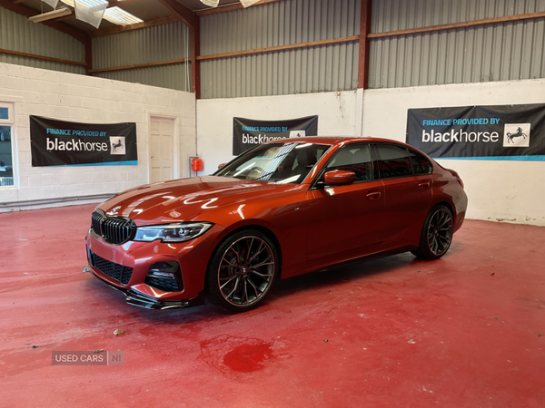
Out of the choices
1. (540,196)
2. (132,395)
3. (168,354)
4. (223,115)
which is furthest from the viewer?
(223,115)

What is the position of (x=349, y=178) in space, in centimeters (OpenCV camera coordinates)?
(67, -23, 369)

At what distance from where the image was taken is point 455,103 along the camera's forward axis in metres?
8.43

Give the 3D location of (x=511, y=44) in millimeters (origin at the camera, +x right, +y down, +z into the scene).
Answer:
(4539, -3023, 7984)

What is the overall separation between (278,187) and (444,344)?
1.74 m

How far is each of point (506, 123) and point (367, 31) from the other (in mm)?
3564

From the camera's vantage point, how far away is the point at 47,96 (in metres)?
8.70

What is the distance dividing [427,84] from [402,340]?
23.7ft

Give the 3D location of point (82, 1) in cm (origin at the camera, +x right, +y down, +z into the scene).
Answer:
(-447, -477, 988)

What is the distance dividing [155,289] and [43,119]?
723 cm

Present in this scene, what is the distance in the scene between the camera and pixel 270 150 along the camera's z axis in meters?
4.36

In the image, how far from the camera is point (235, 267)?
128 inches

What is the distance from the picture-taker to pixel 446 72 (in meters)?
8.65

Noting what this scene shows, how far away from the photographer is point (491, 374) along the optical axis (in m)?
2.55

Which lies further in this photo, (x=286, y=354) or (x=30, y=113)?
(x=30, y=113)

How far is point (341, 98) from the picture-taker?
31.8 ft

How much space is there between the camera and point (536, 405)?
2238 mm

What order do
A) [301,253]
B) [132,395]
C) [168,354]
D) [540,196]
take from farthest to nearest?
[540,196]
[301,253]
[168,354]
[132,395]

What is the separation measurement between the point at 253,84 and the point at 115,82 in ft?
11.5

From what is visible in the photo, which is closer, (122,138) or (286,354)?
(286,354)

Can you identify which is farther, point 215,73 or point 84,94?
point 215,73

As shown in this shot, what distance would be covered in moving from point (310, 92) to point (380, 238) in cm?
688

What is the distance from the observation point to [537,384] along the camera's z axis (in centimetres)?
244
